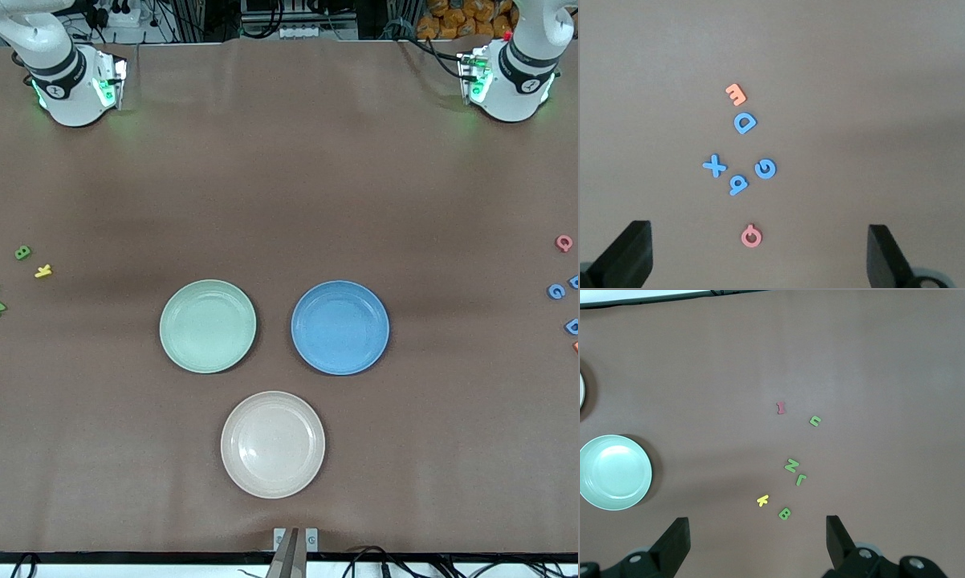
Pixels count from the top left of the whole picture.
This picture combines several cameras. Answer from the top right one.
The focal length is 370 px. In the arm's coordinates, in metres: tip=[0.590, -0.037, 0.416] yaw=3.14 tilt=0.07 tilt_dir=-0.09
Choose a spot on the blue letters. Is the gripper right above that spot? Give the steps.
Blue letters: pixel (736, 181)
Going straight down, the gripper lands at: (795, 119)
Offset right in the image ≈ -0.098 m
Offset up in the image ≈ -0.100 m
Image right, in the arm's axes = (cos(yaw), sin(yaw)) = (cos(3.14), sin(3.14)) = (-1.000, 0.002)
Image up, in the arm's axes = (-sin(yaw), cos(yaw)) = (-0.002, -1.000)
Move = offset right * image right + offset up * image up = -0.098 * (-1.000, 0.002) + (-0.100) * (-0.002, -1.000) = (0.098, 0.100) m
New position = tip + move = (0.590, -0.037) + (0.098, 0.100) = (0.688, 0.063) m
Distance to move = sqrt(0.098^2 + 0.100^2) = 0.140 m
Lined up (within 0.02 m)? 0.140 >= 0.02, so no
